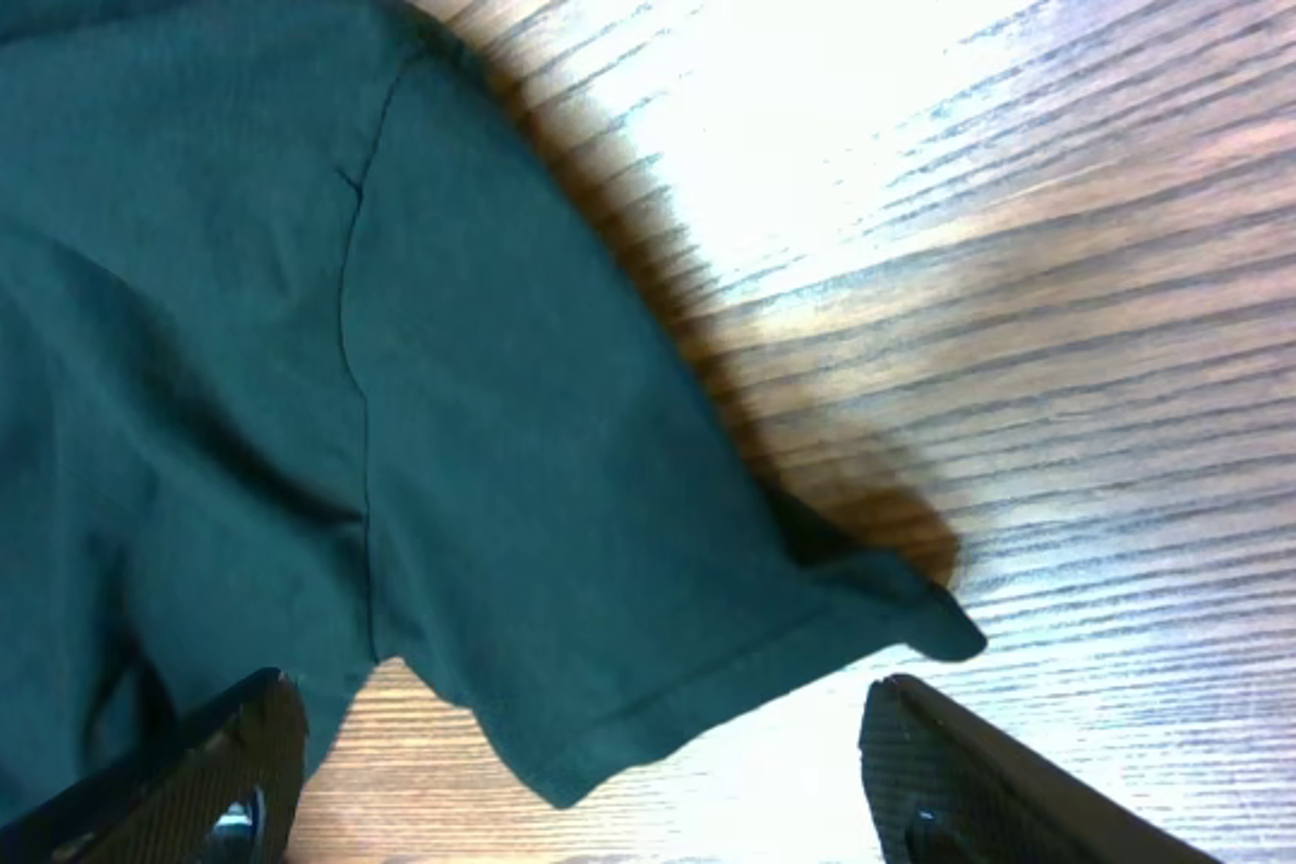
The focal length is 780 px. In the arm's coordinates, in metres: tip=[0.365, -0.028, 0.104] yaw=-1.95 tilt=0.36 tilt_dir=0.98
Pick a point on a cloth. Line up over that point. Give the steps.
Cloth: pixel (265, 409)
Spot straight below the gripper: (731, 436)
Offset right in the picture ≈ -0.132 m
Offset up in the picture ≈ -0.007 m (as if seen from straight overhead; perspective puts the point's pixel above the landing spot)
Picture right, in the arm's axes = (cos(yaw), sin(yaw)) = (cos(-1.95), sin(-1.95)) = (-0.370, -0.929)
Picture up, in the arm's axes = (-sin(yaw), cos(yaw)) = (0.929, -0.370)
Move = offset right × picture right + offset up × picture up = -0.132 × (-0.370, -0.929) + (-0.007) × (0.929, -0.370) = (0.042, 0.125) m
New position = tip + move = (0.365, -0.028) + (0.042, 0.125) = (0.407, 0.097) m
Distance to move = √(0.042² + 0.125²) = 0.132 m
Lined up before moving (within 0.02 m)? 0.132 ≥ 0.02, so no
